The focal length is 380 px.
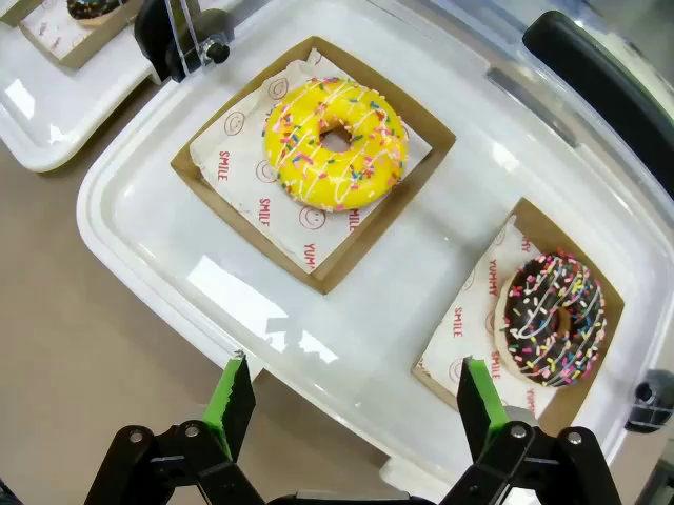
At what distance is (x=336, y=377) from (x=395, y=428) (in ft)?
0.176

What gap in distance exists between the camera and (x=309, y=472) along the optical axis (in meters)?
0.233

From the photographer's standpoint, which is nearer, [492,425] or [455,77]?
[492,425]

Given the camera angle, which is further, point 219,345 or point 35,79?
point 35,79

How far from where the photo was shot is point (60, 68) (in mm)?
251

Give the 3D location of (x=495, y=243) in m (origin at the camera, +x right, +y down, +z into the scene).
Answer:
(0.113, -0.013, 0.260)

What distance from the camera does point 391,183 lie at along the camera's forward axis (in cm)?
23.9

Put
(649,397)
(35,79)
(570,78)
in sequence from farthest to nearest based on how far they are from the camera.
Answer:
(35,79) → (649,397) → (570,78)

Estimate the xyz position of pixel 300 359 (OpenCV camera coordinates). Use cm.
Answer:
(-2.4, 6.3, 23.8)

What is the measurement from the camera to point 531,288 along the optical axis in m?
0.226

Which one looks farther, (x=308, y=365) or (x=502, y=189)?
(x=502, y=189)

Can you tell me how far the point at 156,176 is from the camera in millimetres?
243

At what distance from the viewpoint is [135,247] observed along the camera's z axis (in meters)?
0.232

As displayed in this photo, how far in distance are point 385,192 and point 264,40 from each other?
0.155 metres

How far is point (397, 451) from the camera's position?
0.222 m

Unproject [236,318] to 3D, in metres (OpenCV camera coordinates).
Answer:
(-0.065, 0.037, 0.238)

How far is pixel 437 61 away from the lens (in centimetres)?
28.9

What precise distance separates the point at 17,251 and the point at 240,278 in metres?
0.196

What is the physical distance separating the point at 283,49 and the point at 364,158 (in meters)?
0.121

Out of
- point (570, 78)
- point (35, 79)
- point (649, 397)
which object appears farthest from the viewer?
point (35, 79)

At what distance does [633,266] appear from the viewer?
0.282 meters

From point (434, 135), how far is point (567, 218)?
13.9 centimetres

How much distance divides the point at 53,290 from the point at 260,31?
25.5 cm
